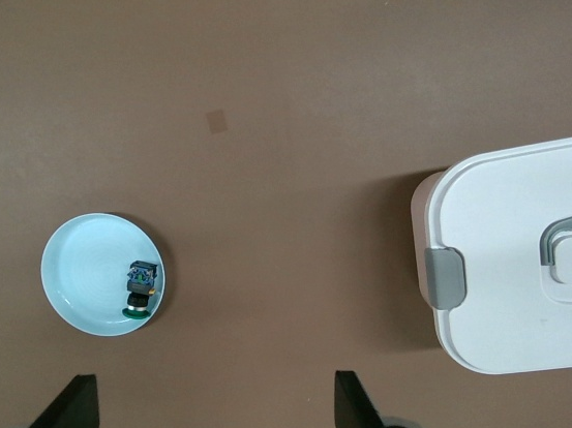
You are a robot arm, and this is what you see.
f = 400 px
the blue plate z distance from camera: 600 millimetres
width across the blue plate: 186 millimetres
